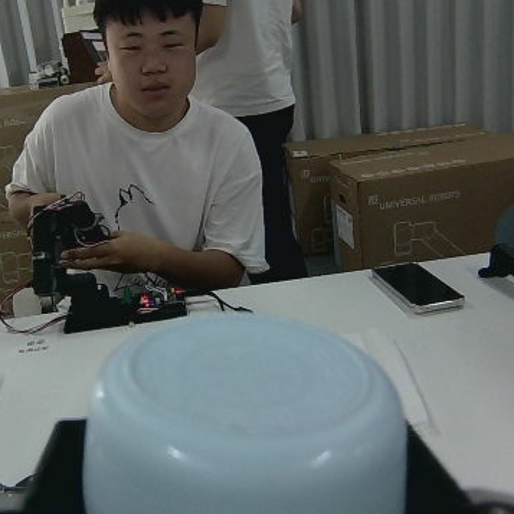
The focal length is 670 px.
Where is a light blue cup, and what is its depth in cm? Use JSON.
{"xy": [249, 434], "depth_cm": 10.4}
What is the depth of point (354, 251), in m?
2.739
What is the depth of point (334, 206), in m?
2.967
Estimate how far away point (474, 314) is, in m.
0.949
